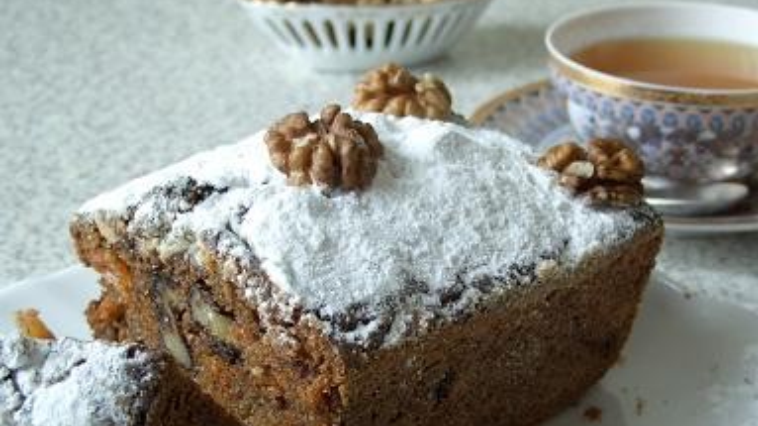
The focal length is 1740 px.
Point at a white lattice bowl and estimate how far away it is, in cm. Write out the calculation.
Position in the image: (369, 28)
Edge pixels: (264, 32), (473, 24)
Size in the image = √((473 − 264)² + (32 − 24)²) = 209 px
True size ≈ 8.5 cm
Depth = focal length × true size ÷ size in the image = 1740 × 8.5 ÷ 209 = 70.8 cm
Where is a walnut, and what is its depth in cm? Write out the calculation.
Position in the image: (325, 149)
Edge pixels: (264, 139), (379, 157)
Size in the image = √((379 − 264)² + (157 − 139)²) = 116 px
True size ≈ 3.3 cm
Depth = focal length × true size ÷ size in the image = 1740 × 3.3 ÷ 116 = 49.5 cm
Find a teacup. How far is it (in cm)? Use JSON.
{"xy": [707, 109], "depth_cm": 58.2}
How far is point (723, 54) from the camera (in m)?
0.64
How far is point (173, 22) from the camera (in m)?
0.79
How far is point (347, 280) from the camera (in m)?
0.47
